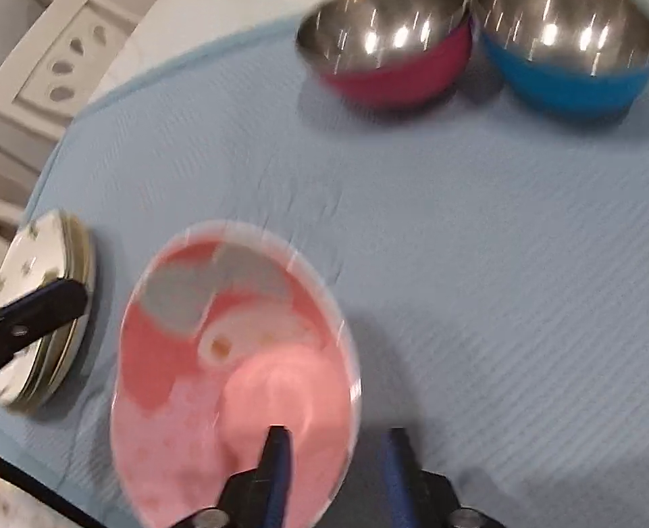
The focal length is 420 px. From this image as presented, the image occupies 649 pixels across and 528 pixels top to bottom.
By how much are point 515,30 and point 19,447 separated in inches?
20.91

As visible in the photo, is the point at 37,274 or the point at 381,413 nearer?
the point at 381,413

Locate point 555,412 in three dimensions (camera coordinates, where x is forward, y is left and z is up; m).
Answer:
(0.155, -0.103, -0.062)

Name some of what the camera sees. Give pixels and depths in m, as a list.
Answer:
- blue mat (529, 274): 0.186 m

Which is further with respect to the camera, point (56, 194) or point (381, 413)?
point (56, 194)

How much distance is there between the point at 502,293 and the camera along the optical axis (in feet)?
0.62

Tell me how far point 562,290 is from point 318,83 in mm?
232

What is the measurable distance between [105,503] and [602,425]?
0.31 meters

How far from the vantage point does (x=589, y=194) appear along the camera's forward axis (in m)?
0.19

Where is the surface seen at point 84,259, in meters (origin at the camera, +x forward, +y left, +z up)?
(0.295, 0.192, 0.010)

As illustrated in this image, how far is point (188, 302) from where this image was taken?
0.604 feet

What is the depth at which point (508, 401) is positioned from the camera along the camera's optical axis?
0.545ft

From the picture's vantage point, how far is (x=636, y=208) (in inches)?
6.82

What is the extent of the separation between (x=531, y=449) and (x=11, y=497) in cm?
47.1

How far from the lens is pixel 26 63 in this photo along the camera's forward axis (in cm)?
52.5

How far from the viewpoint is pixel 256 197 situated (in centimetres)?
28.1

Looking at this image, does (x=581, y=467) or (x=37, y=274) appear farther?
(x=37, y=274)

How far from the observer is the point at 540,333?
0.565 ft
